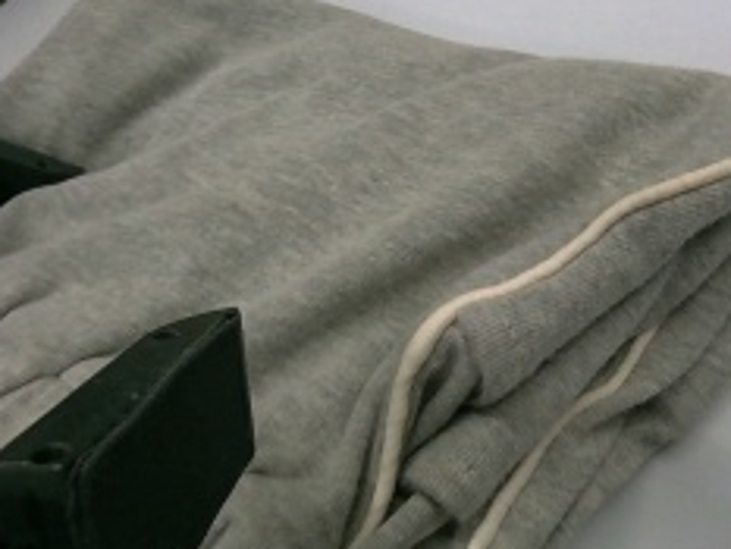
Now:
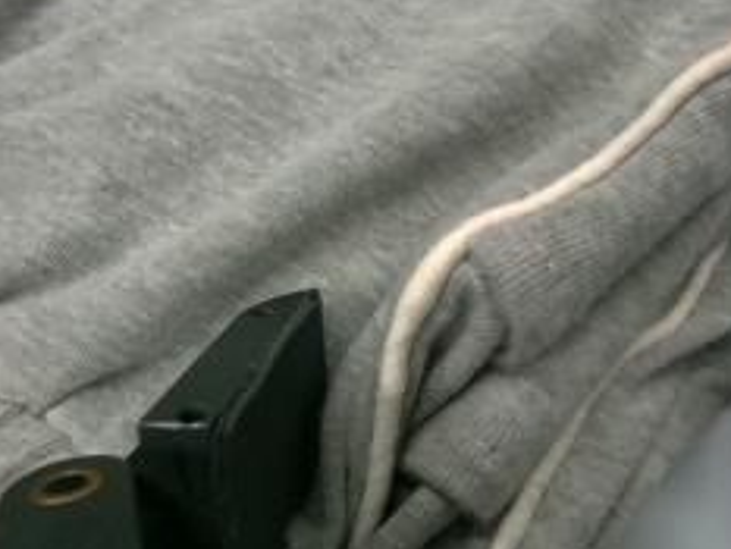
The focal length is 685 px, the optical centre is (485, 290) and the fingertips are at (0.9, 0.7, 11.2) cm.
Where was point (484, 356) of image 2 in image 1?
[463, 396]
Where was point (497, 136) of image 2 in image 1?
[486, 241]
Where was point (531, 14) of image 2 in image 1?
[515, 154]
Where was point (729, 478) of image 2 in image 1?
[660, 510]
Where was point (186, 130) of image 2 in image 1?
[255, 231]
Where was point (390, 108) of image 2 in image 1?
[407, 220]
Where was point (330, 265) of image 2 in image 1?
[356, 331]
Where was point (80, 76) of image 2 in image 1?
[168, 182]
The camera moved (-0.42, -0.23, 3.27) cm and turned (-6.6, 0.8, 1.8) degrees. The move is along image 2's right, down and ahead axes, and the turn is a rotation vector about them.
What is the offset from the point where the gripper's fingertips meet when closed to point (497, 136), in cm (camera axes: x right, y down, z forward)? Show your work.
Same point in image 1: (486, 241)
Lens distortion: small
Corrected for the turn = (486, 241) rotated by (6.6, -0.8, -1.8) degrees = (474, 161)
Shift in y = 161 − 136 = 25 px
Pixels from centre = 161 − 290 = -129 px
Depth = (focal length × move down − pixels from centre × move ahead) ÷ shift = (685 × (-0.23) − (-129) × 3.27) ÷ 25 = (-157.55 − (-421.83)) ÷ 25 = 264.28 ÷ 25 = 10.6 cm
Right of the camera = (x − centre x) × depth ÷ focal length = (497 − 485) × 10.6 ÷ 685 = 0.2 cm
Down from the camera = (y − centre y) × depth ÷ focal length = (136 − 290) × 10.6 ÷ 685 = -2.4 cm
From the fingertips = (right, down, depth) − fingertips = (0.2, -2.4, 10.6) − (0.9, 0.7, 11.2) = (-0.7, -3.1, -0.6) cm
Between the fingers? no
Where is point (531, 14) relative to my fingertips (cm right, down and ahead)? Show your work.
Same point in image 1: (515, 154)
Lens distortion: small
Corrected for the turn = (515, 154) rotated by (6.6, -0.8, -1.8) degrees = (501, 69)
Shift in y = 69 − 14 = 55 px
Pixels from centre = 69 − 290 = -221 px
Depth = (focal length × move down − pixels from centre × move ahead) ÷ shift = (685 × (-0.23) − (-221) × 3.27) ÷ 55 = (-157.55 − (-722.67)) ÷ 55 = 565.12 ÷ 55 = 10.3 cm
Right of the camera = (x − centre x) × depth ÷ focal length = (531 − 485) × 10.3 ÷ 685 = 0.7 cm
Down from the camera = (y − centre y) × depth ÷ focal length = (14 − 290) × 10.3 ÷ 685 = -4.2 cm
From the fingertips = (right, down, depth) − fingertips = (0.7, -4.2, 10.3) − (0.9, 0.7, 11.2) = (-0.2, -4.9, -0.9) cm
Between the fingers? no
